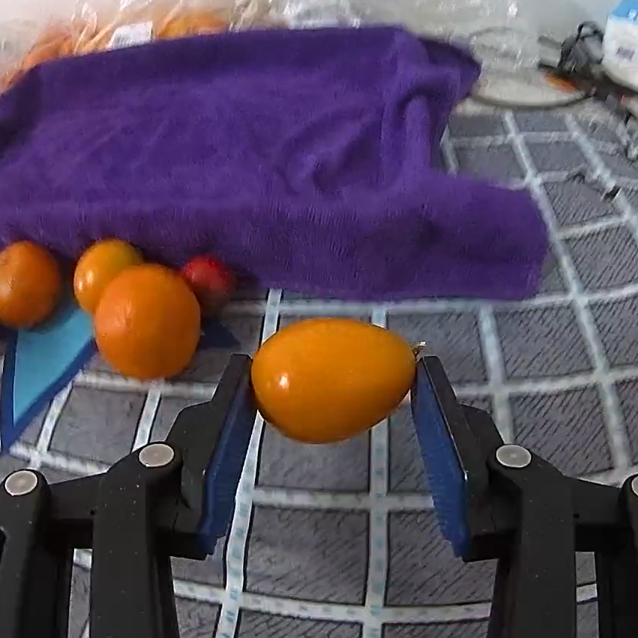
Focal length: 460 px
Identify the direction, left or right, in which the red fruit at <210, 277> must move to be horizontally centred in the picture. right
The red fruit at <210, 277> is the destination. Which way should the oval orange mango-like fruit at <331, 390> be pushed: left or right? left
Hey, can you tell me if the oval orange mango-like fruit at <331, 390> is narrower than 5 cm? yep
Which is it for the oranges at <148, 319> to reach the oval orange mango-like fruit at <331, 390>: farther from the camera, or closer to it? closer
